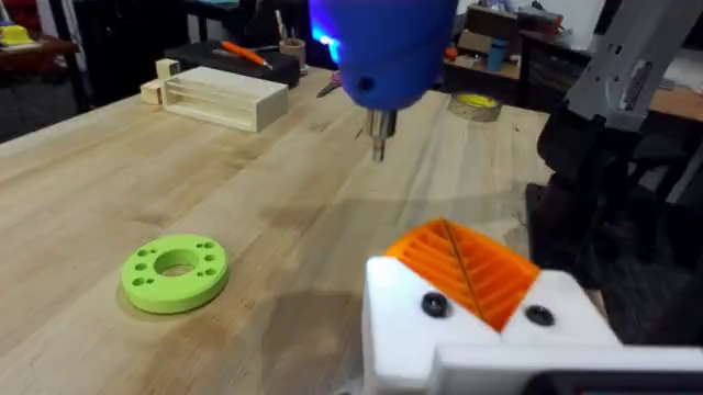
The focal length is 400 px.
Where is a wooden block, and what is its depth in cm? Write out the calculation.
Pixel: (225, 97)
Opposite edges: (162, 85), (286, 112)
Span in the image = √((286 - 162)² + (112 - 85)²) = 127 px
True span ≈ 21.3 cm
Depth = focal length × true span / span in the image = 400 × 21.3 / 127 = 67.1 cm
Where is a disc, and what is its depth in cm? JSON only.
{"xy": [174, 270], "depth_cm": 37.4}
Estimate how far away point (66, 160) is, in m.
0.526
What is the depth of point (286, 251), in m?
0.418
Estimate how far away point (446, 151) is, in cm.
66.7
